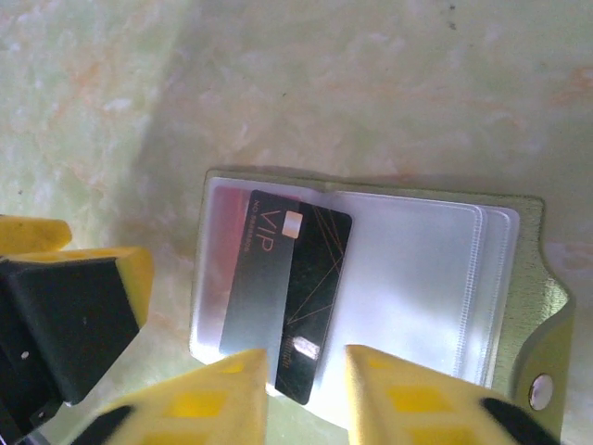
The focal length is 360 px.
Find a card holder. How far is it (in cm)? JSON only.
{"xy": [408, 279], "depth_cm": 13.7}
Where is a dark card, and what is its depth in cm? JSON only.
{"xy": [292, 297], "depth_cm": 16.0}
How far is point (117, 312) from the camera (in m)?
0.149
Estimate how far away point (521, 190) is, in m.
0.130
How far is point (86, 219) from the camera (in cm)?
26.0
